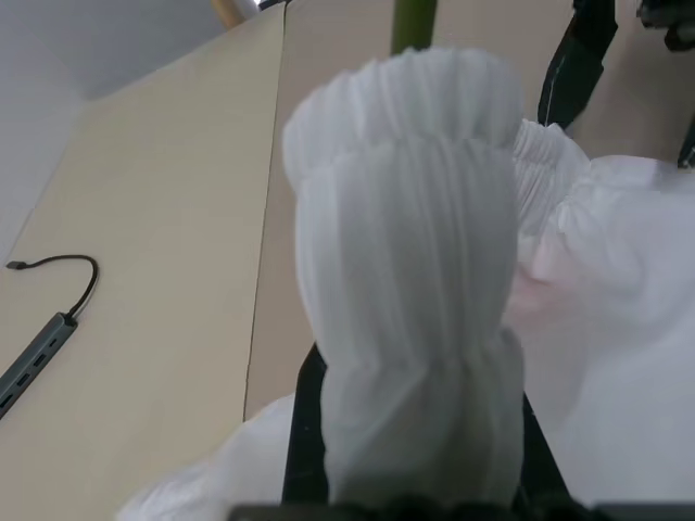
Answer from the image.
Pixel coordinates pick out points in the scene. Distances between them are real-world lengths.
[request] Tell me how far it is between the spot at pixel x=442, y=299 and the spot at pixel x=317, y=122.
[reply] approximately 3 cm
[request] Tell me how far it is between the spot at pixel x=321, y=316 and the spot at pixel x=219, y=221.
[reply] approximately 37 cm
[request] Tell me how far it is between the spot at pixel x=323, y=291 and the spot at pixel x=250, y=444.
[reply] approximately 18 cm
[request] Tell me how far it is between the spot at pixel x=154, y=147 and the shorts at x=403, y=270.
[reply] approximately 59 cm
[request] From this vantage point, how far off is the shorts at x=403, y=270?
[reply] approximately 6 cm
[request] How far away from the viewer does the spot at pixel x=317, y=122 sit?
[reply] approximately 6 cm
